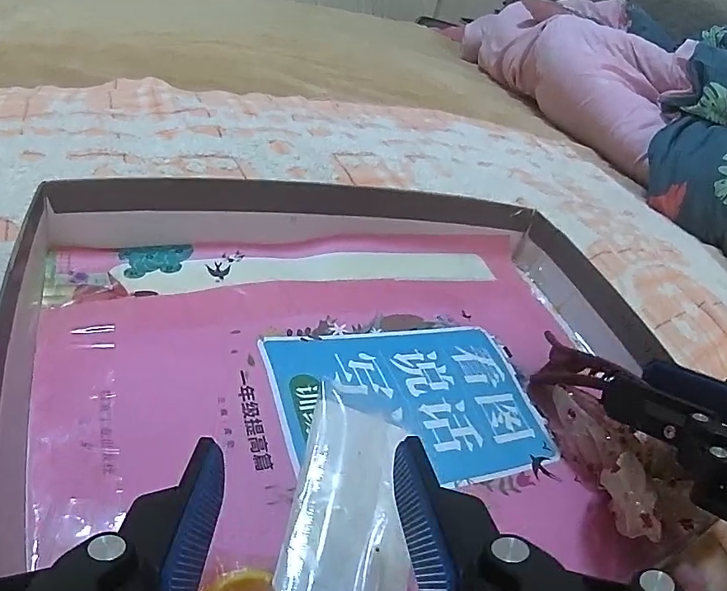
the spot at <276, 527> z distance from camera: 148 mm
the spot at <347, 342> depth (from camera): 225 mm
the spot at <65, 339> distance to camera: 179 mm
d(the spot at <719, 351>, the spot at <65, 339>): 458 mm
viewer distance to the spot at <449, 374>: 227 mm
straight-line distance the spot at <292, 217> to the spot at <347, 342>: 80 mm
